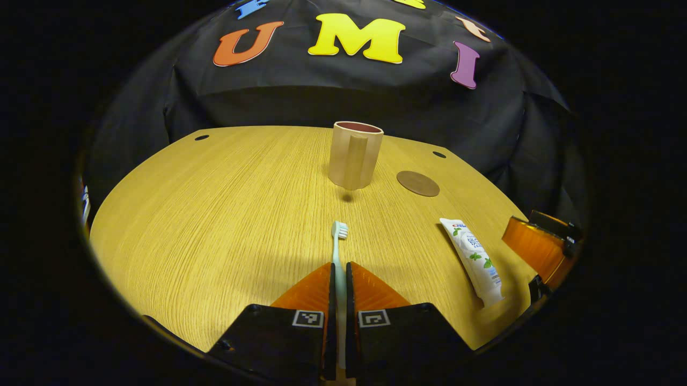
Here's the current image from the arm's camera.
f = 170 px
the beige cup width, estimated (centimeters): 6.9
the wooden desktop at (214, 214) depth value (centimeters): 17.2
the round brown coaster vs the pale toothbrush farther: round brown coaster
